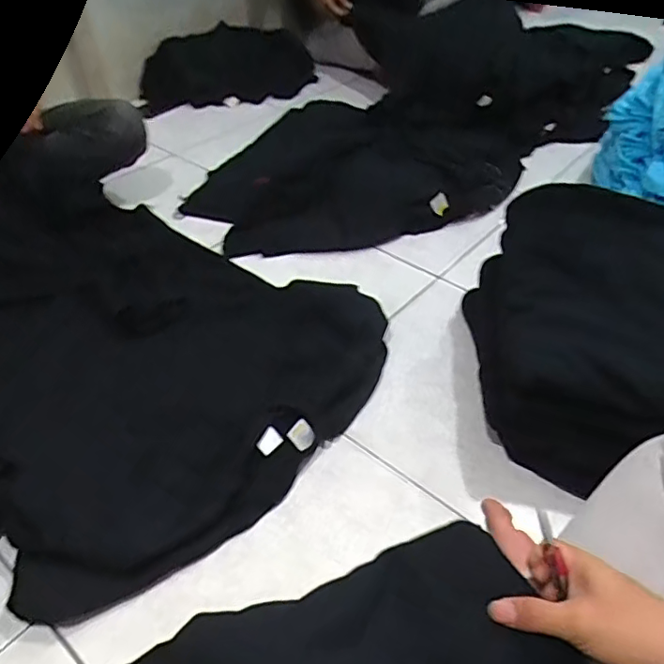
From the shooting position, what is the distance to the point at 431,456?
756mm

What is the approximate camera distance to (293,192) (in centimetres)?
136.6

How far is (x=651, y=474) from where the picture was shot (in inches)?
20.80

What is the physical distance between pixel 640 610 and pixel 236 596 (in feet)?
1.321

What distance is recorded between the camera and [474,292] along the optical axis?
3.192 ft

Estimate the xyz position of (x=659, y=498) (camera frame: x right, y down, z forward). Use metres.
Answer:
(0.299, 0.152, 0.509)

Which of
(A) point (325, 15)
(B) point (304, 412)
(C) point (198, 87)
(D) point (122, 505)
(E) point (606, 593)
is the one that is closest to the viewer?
(E) point (606, 593)

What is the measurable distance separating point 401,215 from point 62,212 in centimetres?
66.9

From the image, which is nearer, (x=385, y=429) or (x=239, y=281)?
(x=385, y=429)

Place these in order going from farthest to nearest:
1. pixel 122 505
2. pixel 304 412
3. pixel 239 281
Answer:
pixel 239 281 → pixel 304 412 → pixel 122 505

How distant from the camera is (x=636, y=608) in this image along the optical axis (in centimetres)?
39.3

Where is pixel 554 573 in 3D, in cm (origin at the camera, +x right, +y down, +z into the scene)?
(17.6, 19.0, 44.0)

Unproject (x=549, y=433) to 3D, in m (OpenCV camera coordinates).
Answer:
(0.295, 0.138, 0.757)

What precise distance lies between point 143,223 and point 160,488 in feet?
1.958

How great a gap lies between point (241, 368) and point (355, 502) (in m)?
0.253

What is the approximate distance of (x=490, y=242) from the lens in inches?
37.09

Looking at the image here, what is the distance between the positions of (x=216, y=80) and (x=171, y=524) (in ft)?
4.233

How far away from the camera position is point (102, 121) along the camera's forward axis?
102.0cm

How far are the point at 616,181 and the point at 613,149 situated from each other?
0.117m

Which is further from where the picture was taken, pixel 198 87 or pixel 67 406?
pixel 198 87

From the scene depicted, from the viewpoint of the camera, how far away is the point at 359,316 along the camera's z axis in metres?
0.909

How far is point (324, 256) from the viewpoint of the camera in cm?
109.4

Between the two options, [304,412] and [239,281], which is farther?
[239,281]
